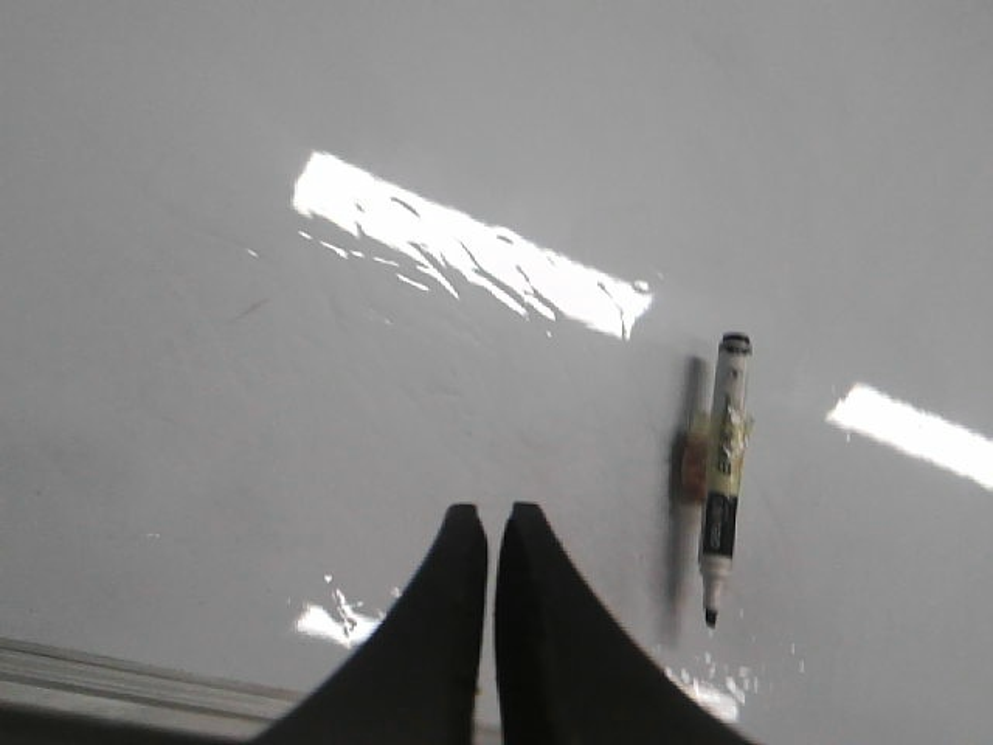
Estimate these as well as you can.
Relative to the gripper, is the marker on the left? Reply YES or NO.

NO

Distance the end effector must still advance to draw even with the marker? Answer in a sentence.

Measured along the approach axis, the fingertips are short of the marker by 216 mm.

